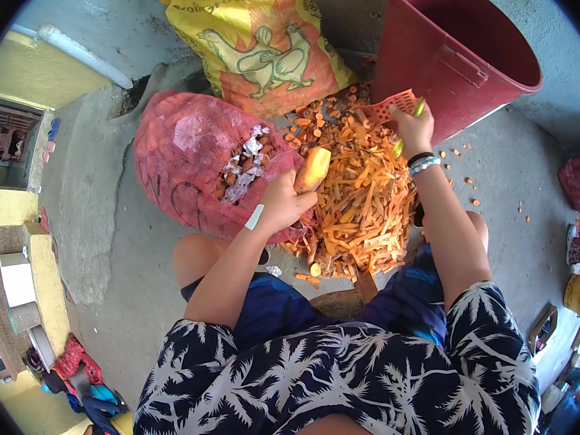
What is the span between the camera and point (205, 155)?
62.7 centimetres

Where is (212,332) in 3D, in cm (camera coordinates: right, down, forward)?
(-10.0, 14.9, 24.8)

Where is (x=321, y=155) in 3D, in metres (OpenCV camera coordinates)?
(0.048, -0.093, 0.324)

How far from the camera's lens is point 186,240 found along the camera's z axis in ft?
1.270

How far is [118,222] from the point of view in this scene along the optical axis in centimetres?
97.7

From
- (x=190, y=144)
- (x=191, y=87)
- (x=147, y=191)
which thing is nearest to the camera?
(x=190, y=144)

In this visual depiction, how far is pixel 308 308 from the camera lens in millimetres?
427

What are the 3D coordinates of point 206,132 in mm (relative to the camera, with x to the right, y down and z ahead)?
(-258, -265, 624)

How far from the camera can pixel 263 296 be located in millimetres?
396

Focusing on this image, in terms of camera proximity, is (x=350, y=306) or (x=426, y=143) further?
(x=350, y=306)

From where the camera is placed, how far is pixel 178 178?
623 millimetres

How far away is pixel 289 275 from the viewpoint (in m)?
0.798

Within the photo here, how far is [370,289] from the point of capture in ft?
1.800

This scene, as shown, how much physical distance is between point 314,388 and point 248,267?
185 millimetres

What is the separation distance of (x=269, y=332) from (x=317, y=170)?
0.278 metres

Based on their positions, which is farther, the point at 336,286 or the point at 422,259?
the point at 336,286

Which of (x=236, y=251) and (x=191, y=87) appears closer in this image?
(x=236, y=251)

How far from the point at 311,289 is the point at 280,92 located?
2.233 feet

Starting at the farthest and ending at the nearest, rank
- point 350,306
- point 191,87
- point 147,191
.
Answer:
1. point 191,87
2. point 147,191
3. point 350,306

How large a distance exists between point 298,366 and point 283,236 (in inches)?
20.98

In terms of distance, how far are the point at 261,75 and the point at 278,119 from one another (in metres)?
0.264

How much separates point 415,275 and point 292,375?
271 mm

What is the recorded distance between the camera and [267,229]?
0.295 m
